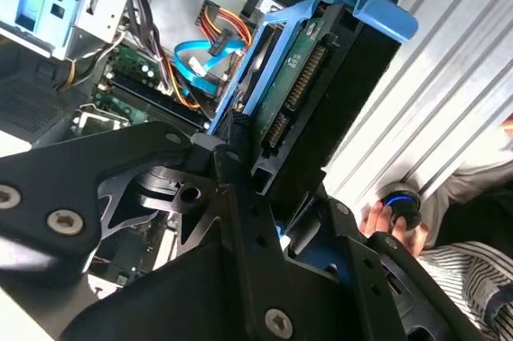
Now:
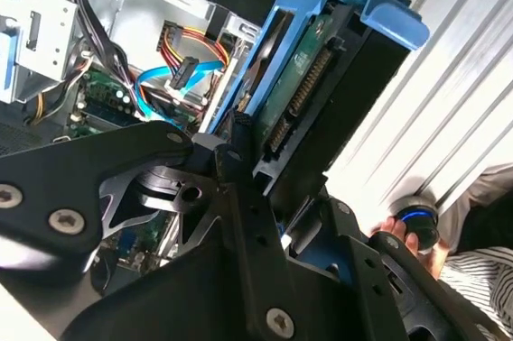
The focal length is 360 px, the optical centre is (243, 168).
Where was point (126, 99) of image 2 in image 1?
[151, 74]
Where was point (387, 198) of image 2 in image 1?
[375, 183]
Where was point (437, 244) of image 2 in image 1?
[419, 227]
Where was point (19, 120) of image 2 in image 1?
[49, 86]
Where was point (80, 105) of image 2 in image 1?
[109, 75]
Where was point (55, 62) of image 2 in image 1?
[109, 27]
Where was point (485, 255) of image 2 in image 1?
[460, 249]
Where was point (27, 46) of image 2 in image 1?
[87, 10]
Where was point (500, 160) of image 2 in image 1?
[476, 161]
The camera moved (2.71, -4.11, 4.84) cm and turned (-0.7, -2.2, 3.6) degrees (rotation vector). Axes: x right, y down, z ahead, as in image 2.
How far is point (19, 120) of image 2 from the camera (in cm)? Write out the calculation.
Match in image 1: (49, 86)
Lens distortion: small
Corrected for the turn = (49, 86) rotated by (0.7, 2.2, -3.6) degrees = (61, 95)
Parallax in x = 61 - 19 = 42 px
Pixels from centre = 61 - 243 = -182 px
Depth = (focal length * move right - pixels from centre * move ahead) / parallax = (360 * 2.71 - (-182) * 4.84) / 42 = (975.6 - (-880.88)) / 42 = 1856.48 / 42 = 44.2 cm
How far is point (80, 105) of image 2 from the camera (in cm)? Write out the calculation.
Match in image 1: (109, 75)
Lens distortion: small
Corrected for the turn = (109, 75) rotated by (0.7, 2.2, -3.6) degrees = (119, 80)
Parallax in x = 119 - 80 = 39 px
Pixels from centre = 119 - 243 = -124 px
Depth = (focal length * move right - pixels from centre * move ahead) / parallax = (360 * 2.71 - (-124) * 4.84) / 39 = (975.6 - (-600.16)) / 39 = 1575.76 / 39 = 40.4 cm
